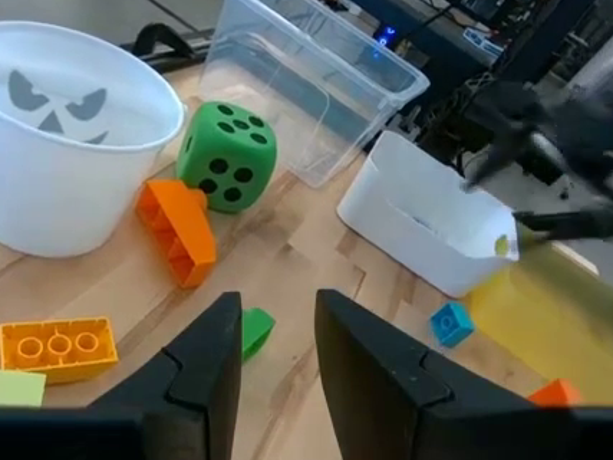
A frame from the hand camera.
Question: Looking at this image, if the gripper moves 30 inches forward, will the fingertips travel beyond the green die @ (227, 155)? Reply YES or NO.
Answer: YES

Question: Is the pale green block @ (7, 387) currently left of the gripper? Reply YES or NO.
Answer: YES

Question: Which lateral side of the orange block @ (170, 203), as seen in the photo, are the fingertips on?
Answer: right

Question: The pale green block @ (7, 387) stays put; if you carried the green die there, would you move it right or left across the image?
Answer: left

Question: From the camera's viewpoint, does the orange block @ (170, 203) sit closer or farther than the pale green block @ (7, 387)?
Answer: farther

